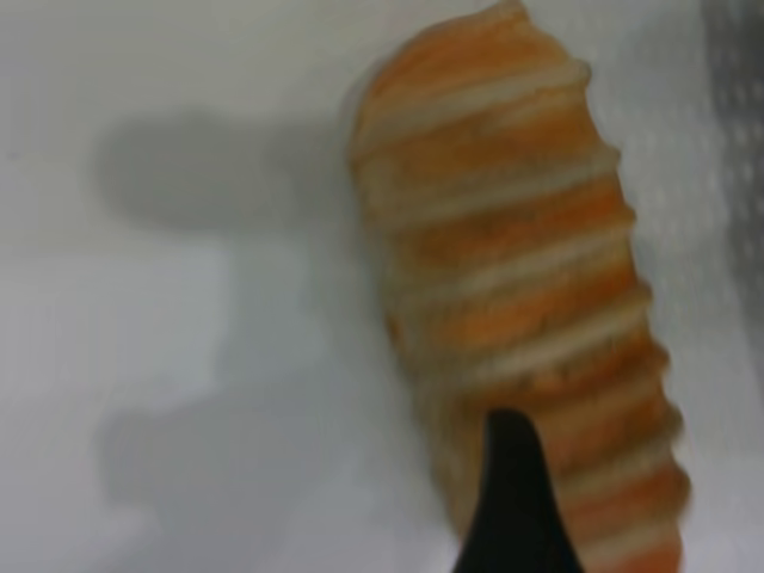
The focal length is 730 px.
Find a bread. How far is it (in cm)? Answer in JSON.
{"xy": [499, 220], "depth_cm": 16.1}
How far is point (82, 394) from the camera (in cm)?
19.2
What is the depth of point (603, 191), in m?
0.170
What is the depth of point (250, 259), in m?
0.197
